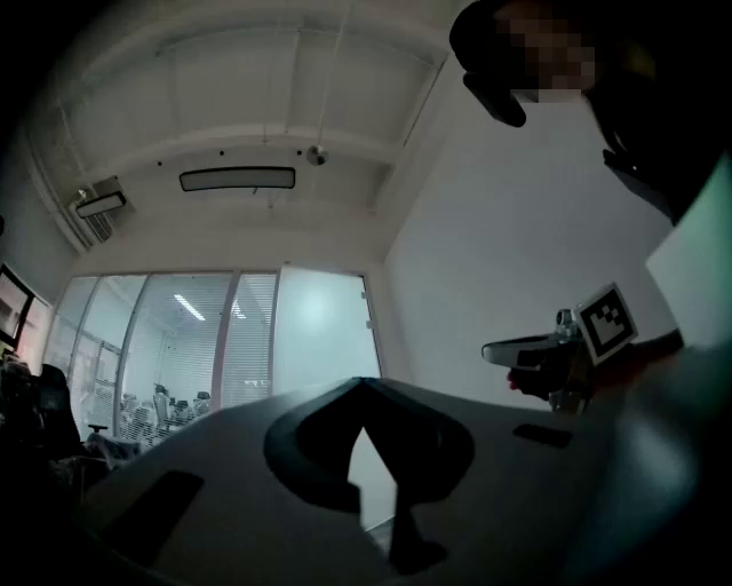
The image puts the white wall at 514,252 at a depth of 64.4 cm.
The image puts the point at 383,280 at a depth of 197.9 cm.
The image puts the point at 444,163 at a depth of 103.9 cm.
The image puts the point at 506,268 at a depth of 69.3 cm.
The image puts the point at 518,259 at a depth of 62.5 cm.
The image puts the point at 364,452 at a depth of 101.6 cm.
